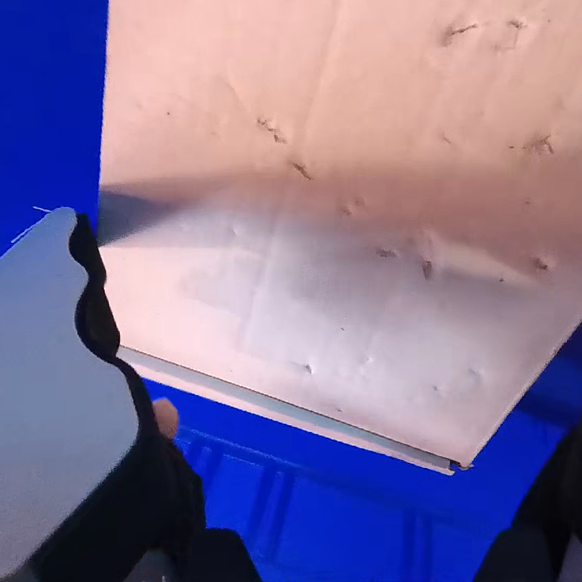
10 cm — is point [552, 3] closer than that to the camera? Yes
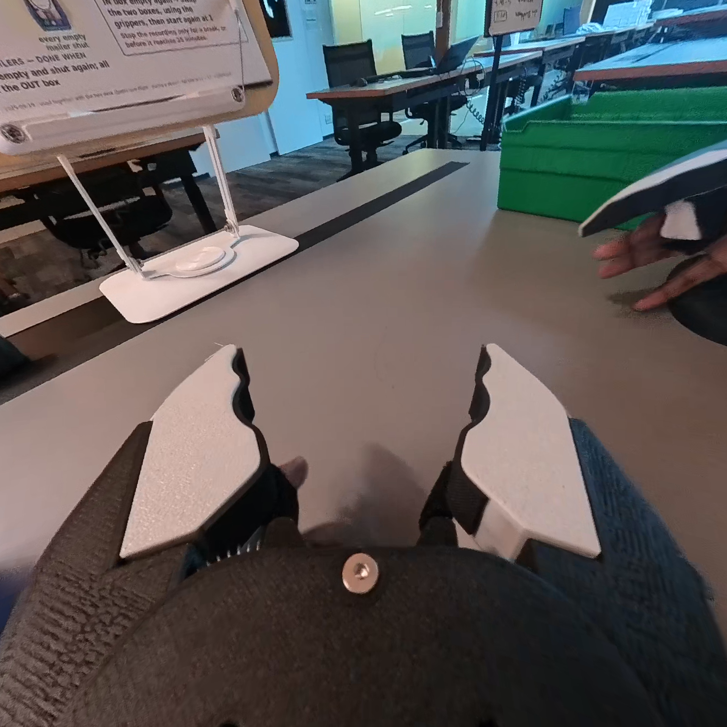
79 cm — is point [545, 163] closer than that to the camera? Yes
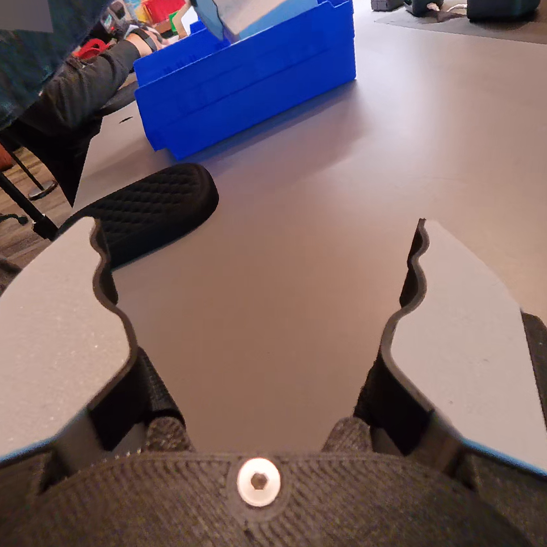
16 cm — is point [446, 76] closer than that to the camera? No
